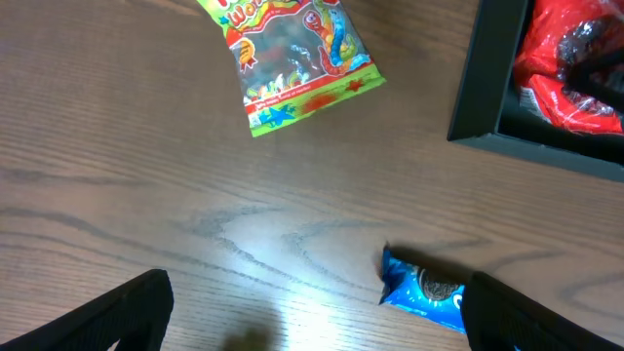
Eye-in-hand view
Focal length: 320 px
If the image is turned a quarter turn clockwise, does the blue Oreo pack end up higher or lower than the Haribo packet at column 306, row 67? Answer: Lower
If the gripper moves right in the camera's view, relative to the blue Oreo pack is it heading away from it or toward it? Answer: Toward it
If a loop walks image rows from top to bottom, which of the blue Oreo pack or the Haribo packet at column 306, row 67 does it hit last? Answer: The blue Oreo pack
